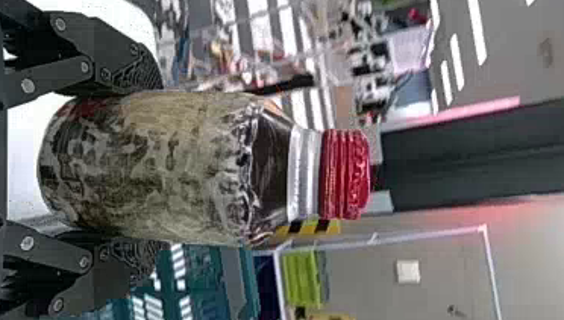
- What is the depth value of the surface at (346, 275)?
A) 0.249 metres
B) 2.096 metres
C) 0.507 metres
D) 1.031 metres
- B
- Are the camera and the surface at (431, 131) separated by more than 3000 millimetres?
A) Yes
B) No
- B
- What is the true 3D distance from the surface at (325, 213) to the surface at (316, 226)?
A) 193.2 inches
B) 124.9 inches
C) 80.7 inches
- C
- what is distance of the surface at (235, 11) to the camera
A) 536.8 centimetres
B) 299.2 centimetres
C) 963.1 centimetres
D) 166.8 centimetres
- B
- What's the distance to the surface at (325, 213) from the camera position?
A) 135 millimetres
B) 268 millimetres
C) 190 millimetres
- A
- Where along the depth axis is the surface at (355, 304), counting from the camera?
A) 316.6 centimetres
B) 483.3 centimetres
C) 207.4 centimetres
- C
